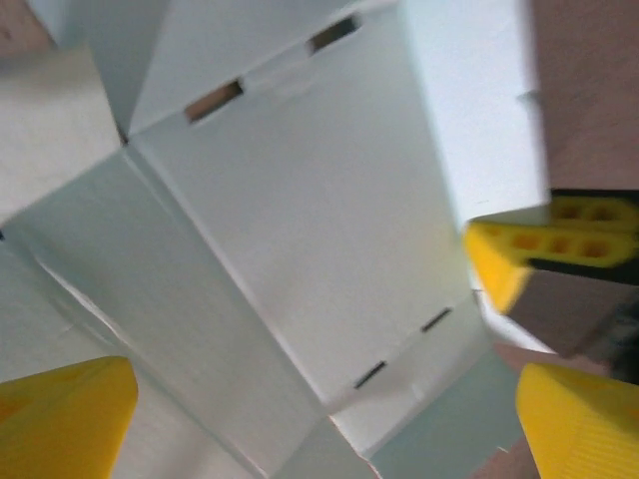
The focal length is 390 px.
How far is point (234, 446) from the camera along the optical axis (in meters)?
0.160

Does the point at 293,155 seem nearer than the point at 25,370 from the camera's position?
No

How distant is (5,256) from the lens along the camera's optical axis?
0.333 ft

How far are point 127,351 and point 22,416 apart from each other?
0.207 ft

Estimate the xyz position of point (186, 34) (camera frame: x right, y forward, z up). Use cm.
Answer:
(-3.9, 11.3, 6.0)

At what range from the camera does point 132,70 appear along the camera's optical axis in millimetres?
108

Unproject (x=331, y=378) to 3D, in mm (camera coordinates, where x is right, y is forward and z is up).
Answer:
(6, 184, -66)

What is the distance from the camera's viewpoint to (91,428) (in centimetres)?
7.8

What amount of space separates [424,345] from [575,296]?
89 mm

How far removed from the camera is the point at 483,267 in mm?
174

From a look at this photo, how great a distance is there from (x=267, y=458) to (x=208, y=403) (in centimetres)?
4.7

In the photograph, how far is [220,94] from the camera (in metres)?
0.123

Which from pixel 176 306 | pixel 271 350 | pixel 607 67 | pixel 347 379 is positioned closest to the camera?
pixel 176 306

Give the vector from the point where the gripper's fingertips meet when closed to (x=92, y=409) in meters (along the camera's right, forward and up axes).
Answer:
(-0.047, -0.015, 0.000)

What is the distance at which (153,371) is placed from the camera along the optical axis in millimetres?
132

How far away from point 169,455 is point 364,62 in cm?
16.3

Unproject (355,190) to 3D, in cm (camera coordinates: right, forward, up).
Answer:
(1.5, 15.8, 2.0)

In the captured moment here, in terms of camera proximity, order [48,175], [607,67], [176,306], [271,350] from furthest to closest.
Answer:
[607,67] > [271,350] > [176,306] > [48,175]

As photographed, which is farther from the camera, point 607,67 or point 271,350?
point 607,67

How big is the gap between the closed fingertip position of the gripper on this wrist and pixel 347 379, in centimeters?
10.4

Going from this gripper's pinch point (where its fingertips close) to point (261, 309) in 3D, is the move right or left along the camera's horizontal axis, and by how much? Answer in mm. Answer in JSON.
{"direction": "left", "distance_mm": 24}

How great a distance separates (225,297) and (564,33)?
24.7 centimetres

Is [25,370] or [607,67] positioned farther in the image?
[607,67]

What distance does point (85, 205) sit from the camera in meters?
0.109

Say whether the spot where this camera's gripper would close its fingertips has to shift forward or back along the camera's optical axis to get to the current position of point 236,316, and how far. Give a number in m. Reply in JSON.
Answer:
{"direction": "forward", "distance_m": 0.053}

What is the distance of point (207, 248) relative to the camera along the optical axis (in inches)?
5.25

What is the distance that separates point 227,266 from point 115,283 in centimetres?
3.6
